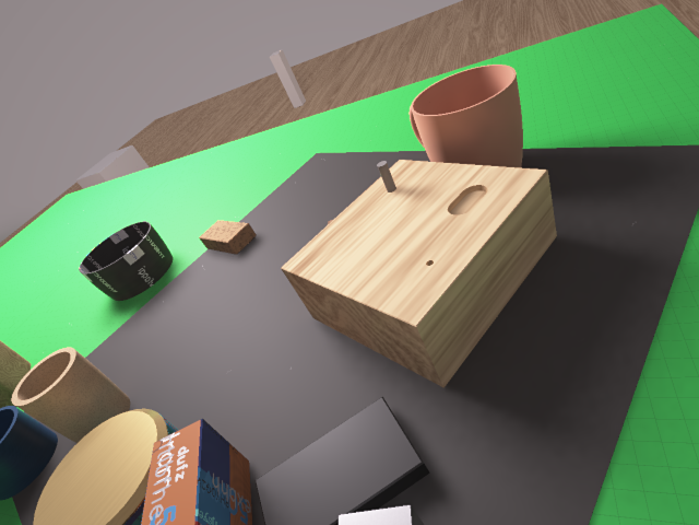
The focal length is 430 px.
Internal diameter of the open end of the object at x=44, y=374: 0.04 m
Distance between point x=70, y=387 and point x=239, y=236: 0.21 m
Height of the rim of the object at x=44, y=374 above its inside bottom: 0.06 m
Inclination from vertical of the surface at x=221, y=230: 90 degrees
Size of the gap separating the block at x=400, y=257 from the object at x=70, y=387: 0.16 m
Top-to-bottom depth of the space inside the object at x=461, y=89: 0.08 m
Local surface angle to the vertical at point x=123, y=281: 5 degrees
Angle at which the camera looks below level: 35 degrees
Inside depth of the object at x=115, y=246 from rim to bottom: 0.04 m
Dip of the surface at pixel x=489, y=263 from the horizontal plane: 90 degrees
